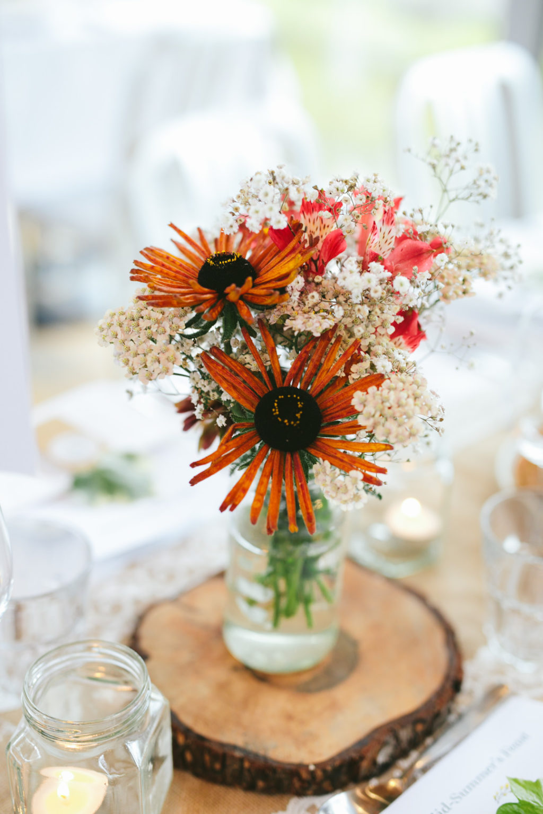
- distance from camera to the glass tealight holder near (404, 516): 0.87m.
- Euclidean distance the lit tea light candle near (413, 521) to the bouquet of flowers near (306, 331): 0.29m.
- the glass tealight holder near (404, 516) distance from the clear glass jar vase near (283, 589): 0.20m.
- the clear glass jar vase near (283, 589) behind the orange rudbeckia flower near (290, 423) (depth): 0.12m.
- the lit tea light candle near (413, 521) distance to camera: 0.86m.
